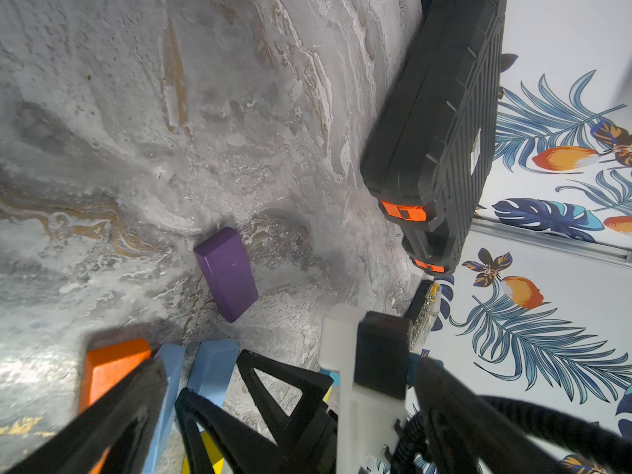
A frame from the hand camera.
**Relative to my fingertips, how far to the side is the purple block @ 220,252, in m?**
left by 0.045 metres

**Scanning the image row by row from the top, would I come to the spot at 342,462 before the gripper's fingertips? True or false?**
false

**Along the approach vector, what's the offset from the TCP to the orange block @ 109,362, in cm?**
3.0 centimetres

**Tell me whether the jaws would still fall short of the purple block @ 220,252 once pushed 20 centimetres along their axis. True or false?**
false

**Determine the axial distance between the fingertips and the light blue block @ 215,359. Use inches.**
2.6 inches

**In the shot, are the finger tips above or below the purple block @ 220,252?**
below

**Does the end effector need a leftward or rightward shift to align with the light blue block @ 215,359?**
left

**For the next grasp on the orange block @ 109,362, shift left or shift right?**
left

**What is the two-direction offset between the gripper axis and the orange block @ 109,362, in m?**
left by 0.093 metres, down by 0.034 metres

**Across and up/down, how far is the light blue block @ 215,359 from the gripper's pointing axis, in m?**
left by 0.053 metres, down by 0.078 metres

